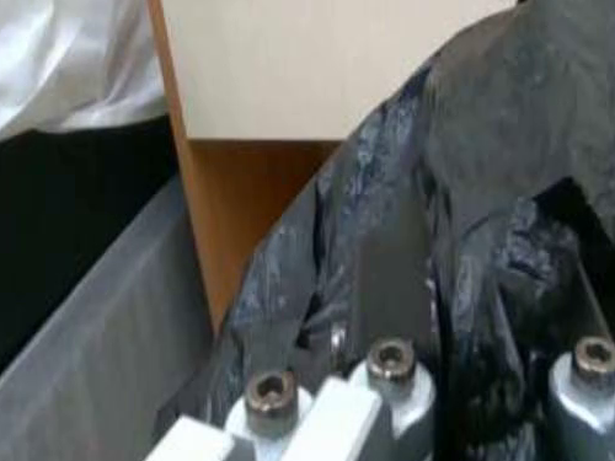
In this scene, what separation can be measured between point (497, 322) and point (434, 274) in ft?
0.05

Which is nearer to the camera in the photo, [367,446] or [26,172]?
[367,446]

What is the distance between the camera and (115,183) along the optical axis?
23.96 inches

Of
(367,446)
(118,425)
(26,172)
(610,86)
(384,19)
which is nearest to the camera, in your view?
(367,446)

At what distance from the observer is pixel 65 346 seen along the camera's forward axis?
0.53m

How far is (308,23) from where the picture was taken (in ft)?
1.51

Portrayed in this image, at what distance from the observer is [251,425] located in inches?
3.65

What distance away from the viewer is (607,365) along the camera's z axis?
0.09 m

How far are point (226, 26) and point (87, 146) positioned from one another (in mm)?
173

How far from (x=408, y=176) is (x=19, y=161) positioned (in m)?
0.45

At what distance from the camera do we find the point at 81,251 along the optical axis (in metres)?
0.57

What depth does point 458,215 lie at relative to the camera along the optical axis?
112 mm

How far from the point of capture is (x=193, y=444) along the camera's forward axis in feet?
0.28

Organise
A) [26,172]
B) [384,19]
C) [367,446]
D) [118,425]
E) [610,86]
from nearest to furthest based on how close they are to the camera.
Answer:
1. [367,446]
2. [610,86]
3. [384,19]
4. [26,172]
5. [118,425]

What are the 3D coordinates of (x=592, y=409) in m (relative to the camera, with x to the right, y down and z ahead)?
(0.044, 0.021, 0.088)

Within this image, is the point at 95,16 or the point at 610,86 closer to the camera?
the point at 610,86

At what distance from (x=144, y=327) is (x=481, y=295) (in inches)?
22.07

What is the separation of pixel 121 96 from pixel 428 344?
1.654 ft

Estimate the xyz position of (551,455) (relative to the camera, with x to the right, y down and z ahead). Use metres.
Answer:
(0.040, 0.028, 0.094)

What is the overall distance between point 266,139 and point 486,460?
43.6 centimetres

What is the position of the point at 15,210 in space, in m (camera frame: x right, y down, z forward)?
(-0.224, -0.012, 0.507)

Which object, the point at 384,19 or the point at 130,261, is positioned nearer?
the point at 384,19

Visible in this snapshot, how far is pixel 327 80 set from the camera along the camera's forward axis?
1.560ft
